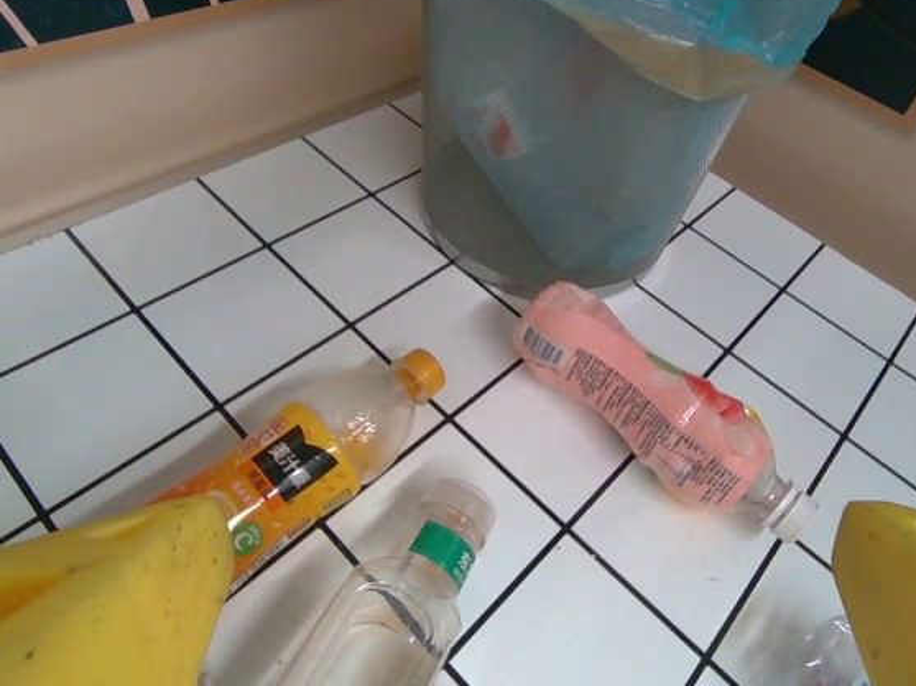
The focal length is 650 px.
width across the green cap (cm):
3.6
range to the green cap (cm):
31.7
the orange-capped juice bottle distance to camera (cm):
32.5
